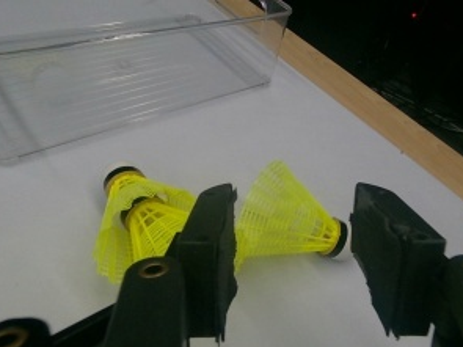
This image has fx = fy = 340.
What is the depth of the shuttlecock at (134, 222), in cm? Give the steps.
Actual size ≈ 5.7 cm
Edges: (109, 279), (153, 181)
Size in the image = √((153 - 109)² + (279 - 181)²) = 107 px
Depth = focal length × actual size / size in the image = 340 × 5.7 / 107 = 18.1 cm
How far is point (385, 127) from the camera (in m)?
0.391
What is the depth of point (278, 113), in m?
0.333
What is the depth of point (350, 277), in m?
0.234
